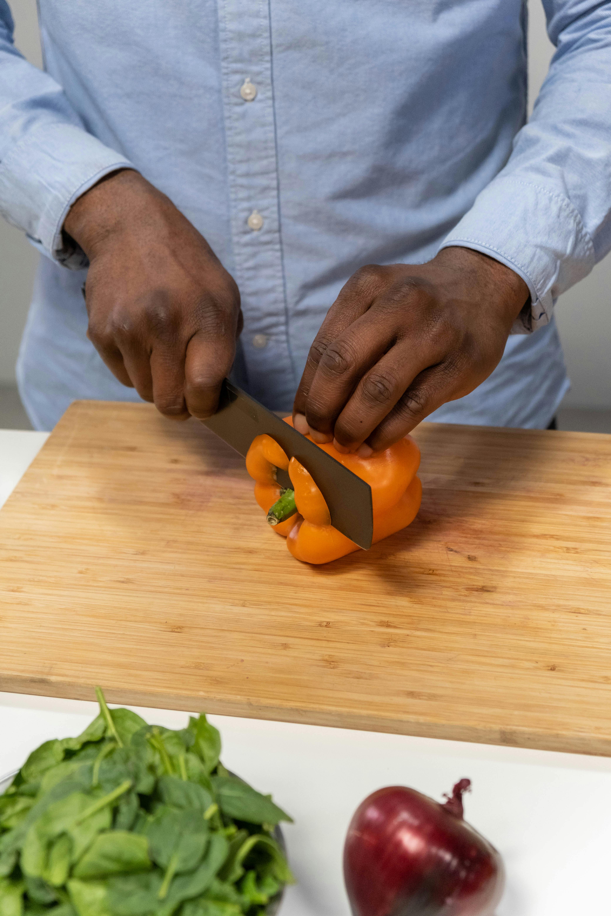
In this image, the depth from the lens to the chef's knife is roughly 71.0 centimeters.
